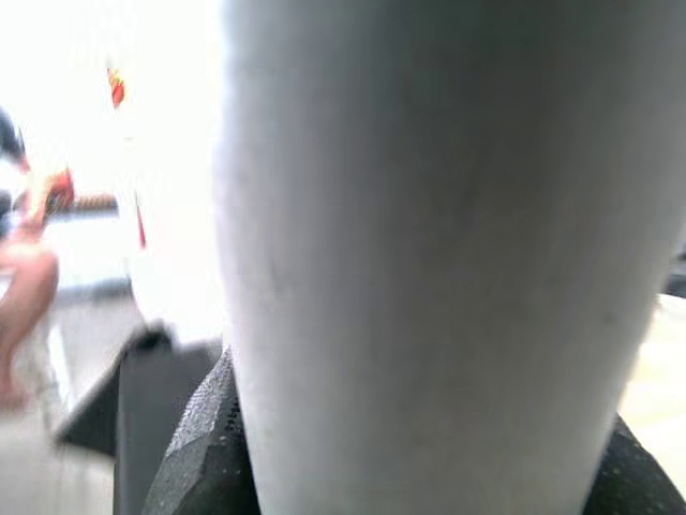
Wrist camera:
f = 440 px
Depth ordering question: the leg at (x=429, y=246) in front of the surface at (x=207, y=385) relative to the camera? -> Yes.
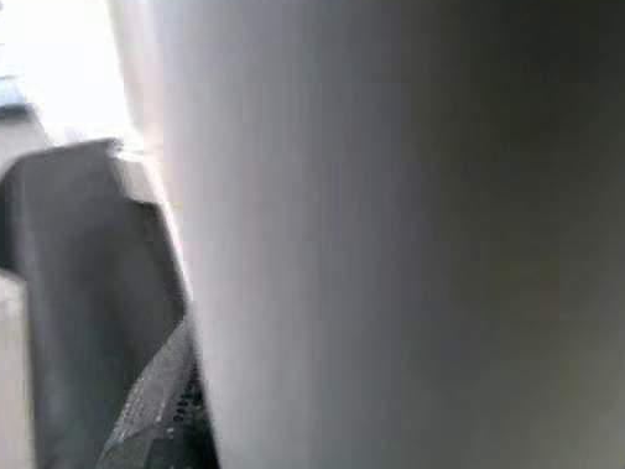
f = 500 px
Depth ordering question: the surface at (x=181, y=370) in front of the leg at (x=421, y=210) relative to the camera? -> No.
